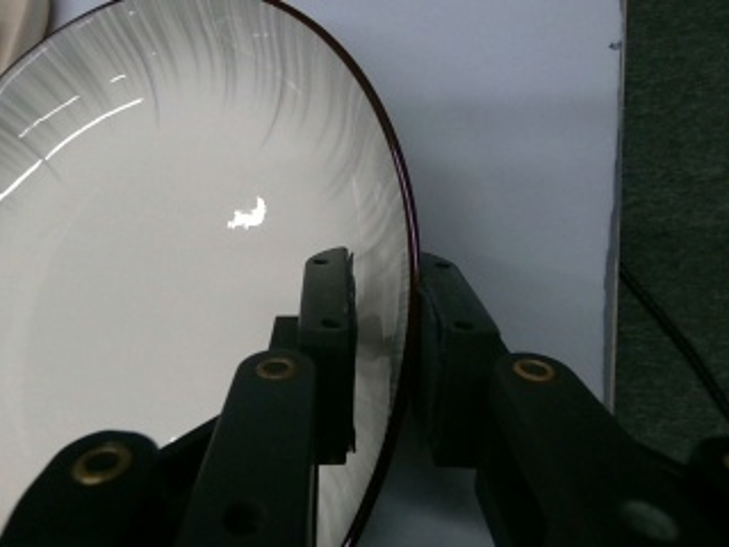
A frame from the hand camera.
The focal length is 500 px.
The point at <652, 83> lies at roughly 29 inches from the camera.
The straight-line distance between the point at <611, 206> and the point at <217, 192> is 4 inches.
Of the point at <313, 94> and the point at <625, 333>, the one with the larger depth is the point at <625, 333>.
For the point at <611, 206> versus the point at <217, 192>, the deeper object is the point at <217, 192>.
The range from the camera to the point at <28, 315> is 6 inches.
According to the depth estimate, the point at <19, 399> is 6 inches from the camera.
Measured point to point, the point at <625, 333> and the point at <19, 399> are 28 inches apart.
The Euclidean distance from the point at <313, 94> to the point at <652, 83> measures 31 inches.
